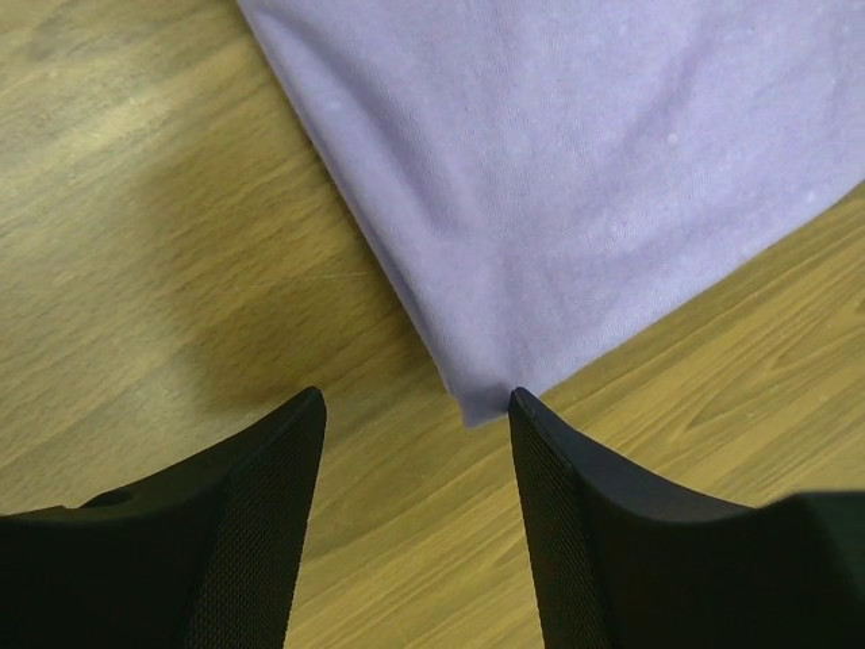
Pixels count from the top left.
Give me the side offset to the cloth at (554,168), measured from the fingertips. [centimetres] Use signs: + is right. 3.7
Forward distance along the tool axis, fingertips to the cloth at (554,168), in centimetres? 3.8
